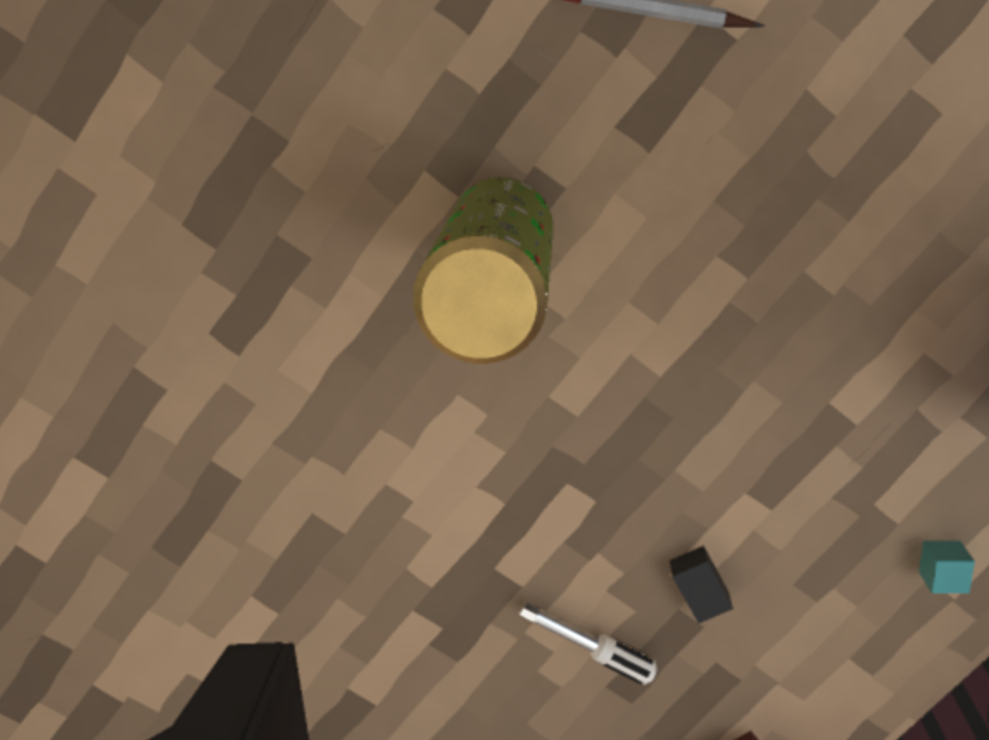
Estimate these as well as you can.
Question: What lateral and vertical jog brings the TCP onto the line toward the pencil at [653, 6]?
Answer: right 3.4 cm / up 9.4 cm

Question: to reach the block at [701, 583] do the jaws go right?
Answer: yes

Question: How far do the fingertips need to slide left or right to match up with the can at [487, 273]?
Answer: left 4.0 cm

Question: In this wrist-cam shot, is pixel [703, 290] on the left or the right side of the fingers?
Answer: right

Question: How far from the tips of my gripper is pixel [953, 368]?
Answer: 43.2 cm

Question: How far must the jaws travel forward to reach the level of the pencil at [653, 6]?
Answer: 35.9 cm

